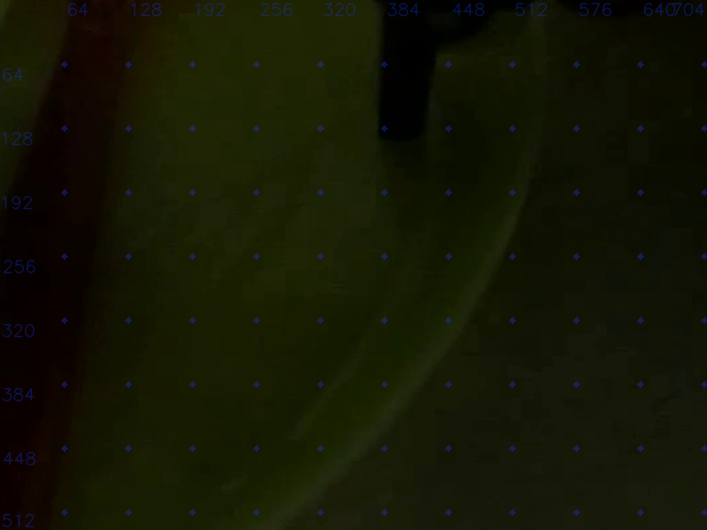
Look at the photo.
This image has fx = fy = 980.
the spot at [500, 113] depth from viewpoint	0.16 m
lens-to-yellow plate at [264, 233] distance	0.16 m
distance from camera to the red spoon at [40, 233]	0.16 m
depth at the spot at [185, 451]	0.14 m
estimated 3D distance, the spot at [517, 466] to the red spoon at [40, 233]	0.08 m
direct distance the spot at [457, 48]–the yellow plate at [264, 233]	0.05 m
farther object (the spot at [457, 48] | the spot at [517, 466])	The spot at [457, 48]
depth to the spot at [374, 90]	0.17 m
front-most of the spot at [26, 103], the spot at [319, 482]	The spot at [319, 482]
